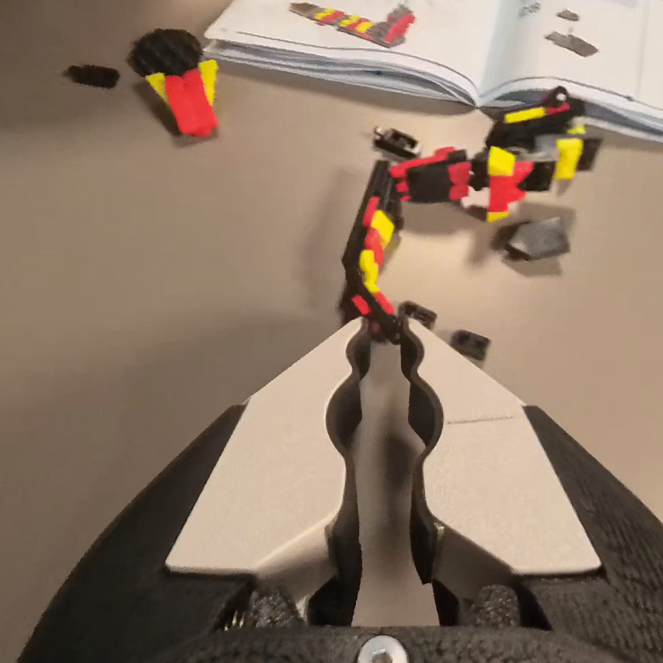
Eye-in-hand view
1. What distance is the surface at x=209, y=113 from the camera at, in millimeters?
approx. 207mm
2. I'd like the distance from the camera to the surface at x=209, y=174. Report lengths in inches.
approx. 8.0in
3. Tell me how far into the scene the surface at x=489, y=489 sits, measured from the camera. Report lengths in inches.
approx. 2.8in
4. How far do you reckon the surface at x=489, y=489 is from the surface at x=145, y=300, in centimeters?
approx. 15.4cm
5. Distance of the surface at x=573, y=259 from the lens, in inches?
approx. 6.6in
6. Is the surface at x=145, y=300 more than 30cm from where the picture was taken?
no
